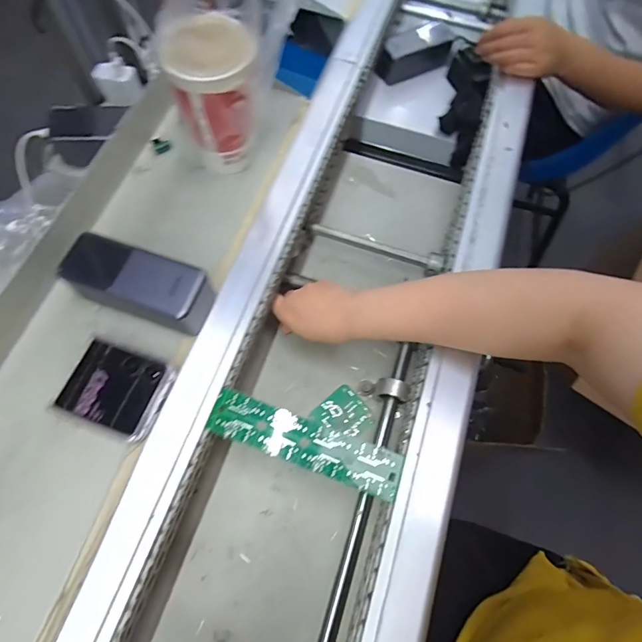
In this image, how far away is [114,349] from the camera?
1.243ft

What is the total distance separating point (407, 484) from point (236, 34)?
1.386ft

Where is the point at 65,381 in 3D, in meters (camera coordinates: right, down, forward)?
(-0.230, 0.055, 0.372)

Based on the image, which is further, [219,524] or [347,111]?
[347,111]

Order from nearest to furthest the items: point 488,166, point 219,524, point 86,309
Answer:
point 86,309 < point 219,524 < point 488,166

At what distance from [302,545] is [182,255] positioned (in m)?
0.339

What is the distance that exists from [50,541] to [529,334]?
426mm

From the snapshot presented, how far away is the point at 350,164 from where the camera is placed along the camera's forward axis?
640mm

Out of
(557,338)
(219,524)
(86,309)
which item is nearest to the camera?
(557,338)

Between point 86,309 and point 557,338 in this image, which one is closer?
point 557,338

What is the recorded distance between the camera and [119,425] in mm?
360

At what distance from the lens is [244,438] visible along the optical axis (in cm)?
38.2

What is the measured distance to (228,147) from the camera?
1.468 ft

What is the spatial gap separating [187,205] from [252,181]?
3.24 inches

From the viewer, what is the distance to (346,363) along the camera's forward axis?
0.520 metres

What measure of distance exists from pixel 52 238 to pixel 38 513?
0.800 feet

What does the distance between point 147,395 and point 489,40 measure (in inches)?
24.72

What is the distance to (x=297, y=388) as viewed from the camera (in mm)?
501

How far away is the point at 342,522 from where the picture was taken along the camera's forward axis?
1.486ft

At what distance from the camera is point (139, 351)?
382 millimetres

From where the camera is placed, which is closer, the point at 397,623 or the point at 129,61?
the point at 397,623

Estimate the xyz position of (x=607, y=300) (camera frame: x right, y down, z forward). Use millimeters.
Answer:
(208, -15, 301)

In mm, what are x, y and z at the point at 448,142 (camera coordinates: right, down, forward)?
(204, -285, 659)
